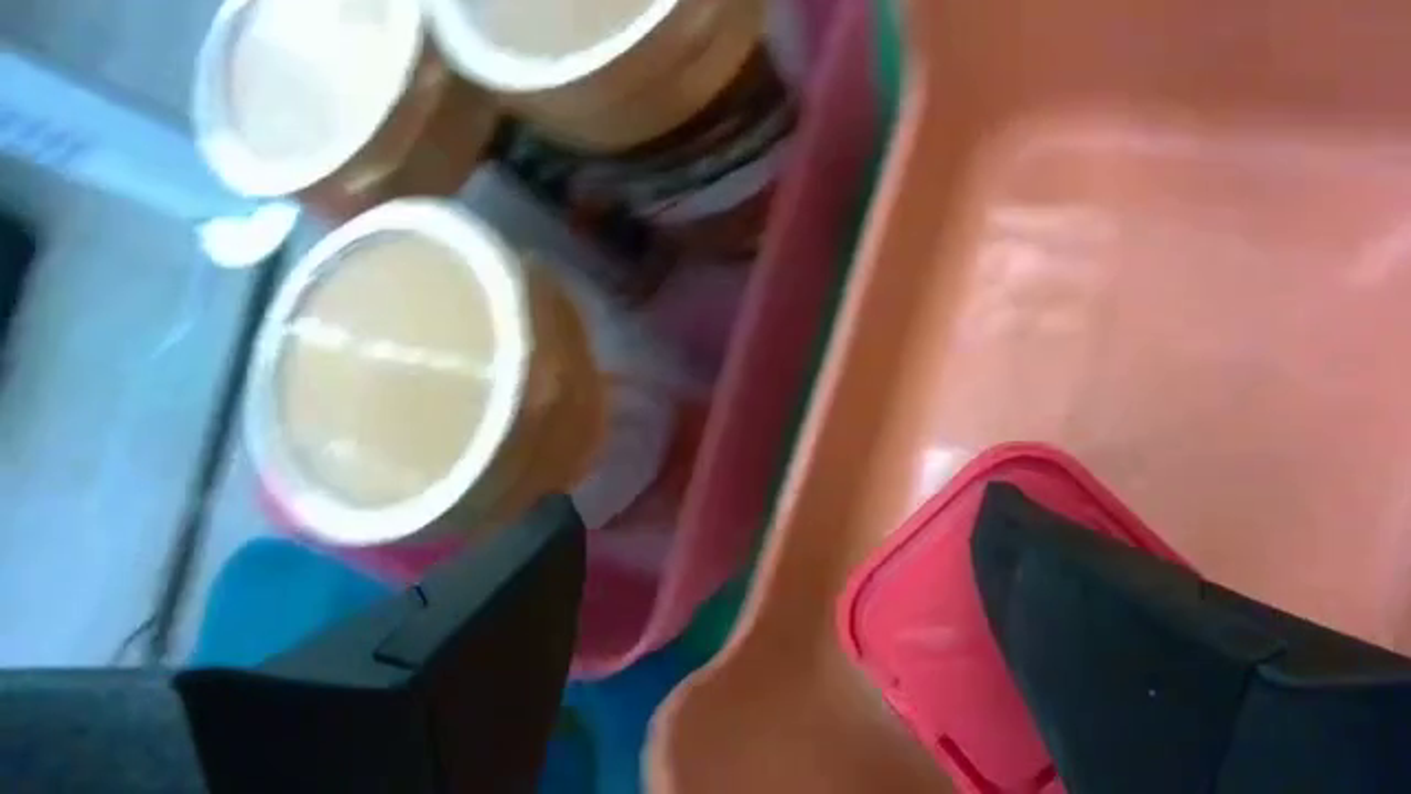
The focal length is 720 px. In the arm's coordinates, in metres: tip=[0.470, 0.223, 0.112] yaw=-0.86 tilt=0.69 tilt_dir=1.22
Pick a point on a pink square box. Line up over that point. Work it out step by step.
Pink square box: at (962, 578)
Spot straight below the gripper: (866, 549)
Gap right in the image ≈ 0.026 m
Gap up in the image ≈ -0.008 m
Image right, in the arm's axes = (cos(yaw), sin(yaw)) = (cos(-0.86), sin(-0.86)) = (0.652, -0.758)
Image up, in the arm's axes = (-sin(yaw), cos(yaw)) = (0.758, 0.652)
Move = gap right × image right + gap up × image up = 0.026 × (0.652, -0.758) + (-0.008) × (0.758, 0.652) = (0.011, -0.025) m
Goal = tip + move = (0.470, 0.223) + (0.011, -0.025) = (0.481, 0.198) m
Distance to move = √(0.011² + (-0.025)²) = 0.027 m
Lined up before moving (within 0.02 m)? 0.027 ≥ 0.02, so no
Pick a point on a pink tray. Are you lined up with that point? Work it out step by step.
Pink tray: at (772, 331)
Spot straight below the gripper: (866, 549)
Gap right in the image ≈ -0.008 m
Gap up in the image ≈ 0.041 m
Image right, in the arm's axes = (cos(yaw), sin(yaw)) = (cos(-0.86), sin(-0.86)) = (0.652, -0.758)
Image up, in the arm's axes = (-sin(yaw), cos(yaw)) = (0.758, 0.652)
Move = gap right × image right + gap up × image up = -0.008 × (0.652, -0.758) + 0.041 × (0.758, 0.652) = (0.026, 0.033) m
Goal = tip + move = (0.470, 0.223) + (0.026, 0.033) = (0.496, 0.256) m
Distance to move = √(0.026² + 0.033²) = 0.042 m
Lined up (within 0.02 m)? 0.042 ≥ 0.02, so no
